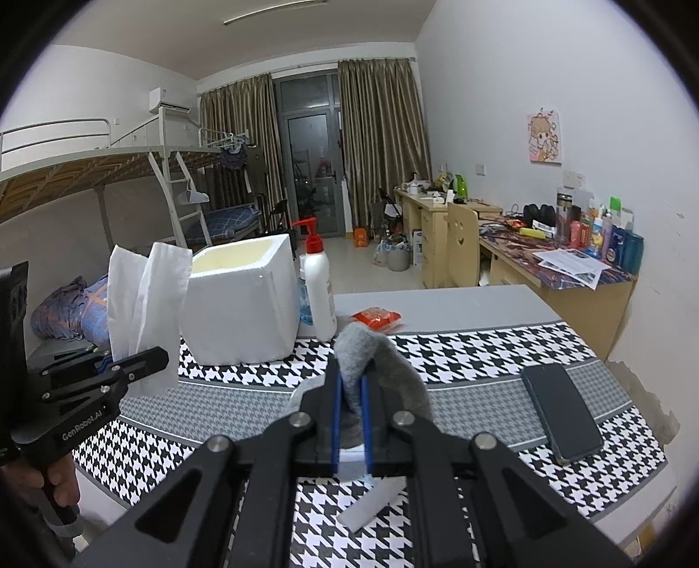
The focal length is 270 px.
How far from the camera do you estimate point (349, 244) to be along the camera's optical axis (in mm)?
3663

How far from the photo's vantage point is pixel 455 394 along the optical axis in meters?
0.309

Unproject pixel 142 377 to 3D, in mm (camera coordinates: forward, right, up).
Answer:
(142, -148, -57)

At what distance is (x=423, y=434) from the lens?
0.217ft

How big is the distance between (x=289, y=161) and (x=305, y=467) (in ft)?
13.587

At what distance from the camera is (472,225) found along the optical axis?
96.9 cm

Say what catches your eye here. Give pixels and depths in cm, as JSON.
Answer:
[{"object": "black phone", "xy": [560, 413], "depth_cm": 22.5}, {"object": "grey sock", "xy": [371, 351], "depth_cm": 10.8}, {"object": "desk", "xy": [547, 271], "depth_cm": 61.4}, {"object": "white pump bottle", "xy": [317, 283], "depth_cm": 39.7}, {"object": "red packet", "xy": [376, 316], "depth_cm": 45.4}]

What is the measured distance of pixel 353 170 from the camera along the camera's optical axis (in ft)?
11.252

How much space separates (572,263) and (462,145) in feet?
6.685

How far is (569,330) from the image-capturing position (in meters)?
0.379

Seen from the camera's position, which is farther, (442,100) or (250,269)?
(442,100)

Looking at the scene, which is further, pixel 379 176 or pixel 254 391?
pixel 379 176

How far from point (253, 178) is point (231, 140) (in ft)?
2.137

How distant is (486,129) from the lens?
1.604 m

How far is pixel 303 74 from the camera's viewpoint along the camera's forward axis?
2866mm

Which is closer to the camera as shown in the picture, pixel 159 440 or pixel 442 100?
pixel 159 440

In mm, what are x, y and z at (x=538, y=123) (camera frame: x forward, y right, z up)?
(972, 1048, 972)

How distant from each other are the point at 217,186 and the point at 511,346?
428.8cm
